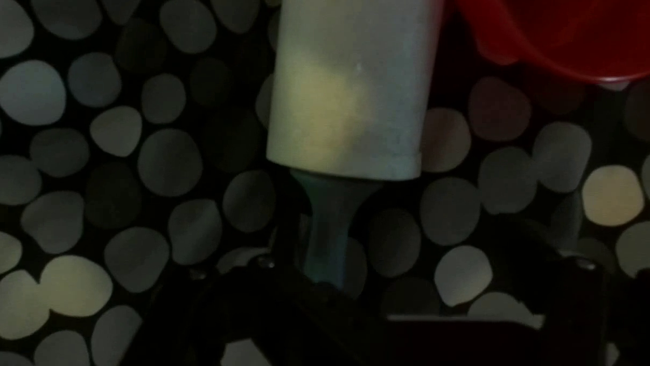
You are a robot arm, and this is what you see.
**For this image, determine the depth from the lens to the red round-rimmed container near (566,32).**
about 16.3 centimetres

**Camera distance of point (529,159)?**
about 18.0 centimetres

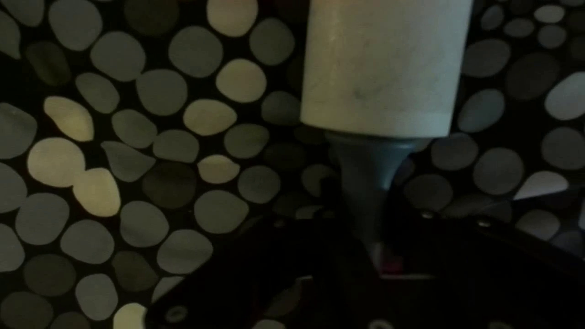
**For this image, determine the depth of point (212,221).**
about 18.9 centimetres

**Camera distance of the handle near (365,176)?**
about 13.4 centimetres

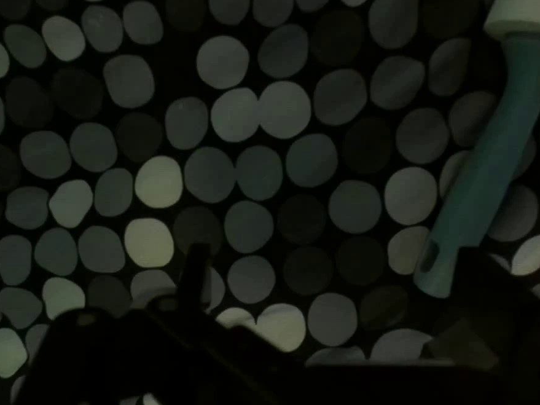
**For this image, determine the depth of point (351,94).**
about 24.2 centimetres

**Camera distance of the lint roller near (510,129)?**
about 22.6 centimetres

